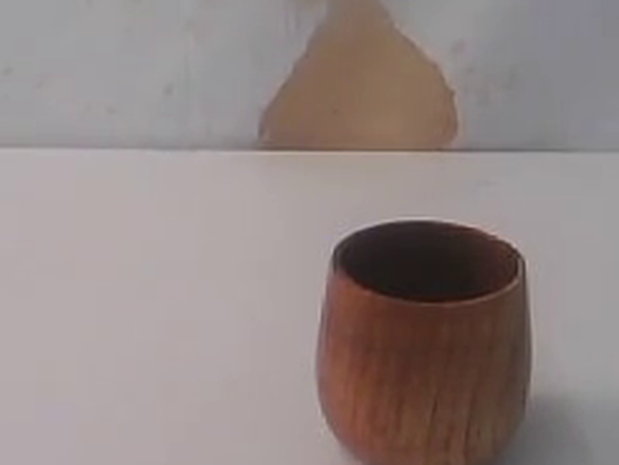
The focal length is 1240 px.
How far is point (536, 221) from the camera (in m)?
0.645
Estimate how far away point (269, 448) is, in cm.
47.4
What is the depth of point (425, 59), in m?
0.702
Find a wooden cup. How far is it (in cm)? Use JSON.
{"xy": [423, 365], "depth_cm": 41.6}
